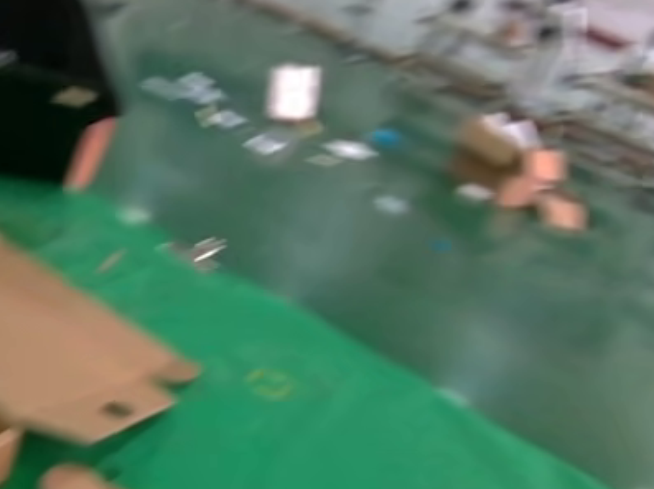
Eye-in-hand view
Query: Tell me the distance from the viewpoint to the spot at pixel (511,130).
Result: Approximately 160.9 inches.
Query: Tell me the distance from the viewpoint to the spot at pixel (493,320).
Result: Approximately 103.8 inches.
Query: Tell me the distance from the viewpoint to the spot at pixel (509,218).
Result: Approximately 159.9 inches.
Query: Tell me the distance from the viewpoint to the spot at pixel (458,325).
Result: Approximately 97.1 inches.
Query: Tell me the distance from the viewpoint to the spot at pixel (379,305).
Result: Approximately 93.4 inches.
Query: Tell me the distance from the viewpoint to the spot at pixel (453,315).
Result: Approximately 99.5 inches.
